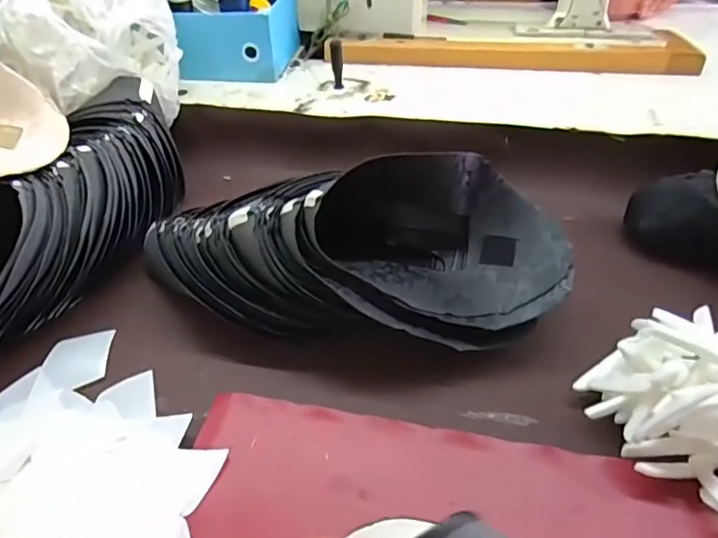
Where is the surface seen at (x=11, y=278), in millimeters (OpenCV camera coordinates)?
(-311, 8, 470)

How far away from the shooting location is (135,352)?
52.2 centimetres

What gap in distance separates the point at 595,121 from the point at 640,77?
0.163 meters

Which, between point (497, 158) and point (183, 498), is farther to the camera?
point (497, 158)

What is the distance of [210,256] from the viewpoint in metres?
0.529

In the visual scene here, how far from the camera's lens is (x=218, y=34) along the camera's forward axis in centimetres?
77.9

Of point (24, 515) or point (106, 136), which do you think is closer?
point (24, 515)

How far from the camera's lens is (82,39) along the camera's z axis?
600 mm

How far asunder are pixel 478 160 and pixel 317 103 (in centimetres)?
33.0

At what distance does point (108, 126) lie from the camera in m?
0.621

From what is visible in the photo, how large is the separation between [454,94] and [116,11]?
44.0cm

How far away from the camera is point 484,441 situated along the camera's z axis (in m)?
0.422

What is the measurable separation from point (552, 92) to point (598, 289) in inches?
11.02

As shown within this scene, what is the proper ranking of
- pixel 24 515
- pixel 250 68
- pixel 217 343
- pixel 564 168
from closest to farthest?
pixel 24 515 → pixel 217 343 → pixel 564 168 → pixel 250 68

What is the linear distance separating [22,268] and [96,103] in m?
0.256

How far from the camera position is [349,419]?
0.435 meters

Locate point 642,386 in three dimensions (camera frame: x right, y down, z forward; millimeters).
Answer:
(210, 87, 424)

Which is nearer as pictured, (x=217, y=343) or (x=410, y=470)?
(x=410, y=470)

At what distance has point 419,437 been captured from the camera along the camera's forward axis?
1.386ft

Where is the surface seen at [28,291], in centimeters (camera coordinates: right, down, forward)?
(-30.9, 2.1, 49.0)

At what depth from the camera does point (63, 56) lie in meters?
0.595

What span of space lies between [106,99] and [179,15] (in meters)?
0.203

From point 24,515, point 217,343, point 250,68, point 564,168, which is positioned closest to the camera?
point 24,515
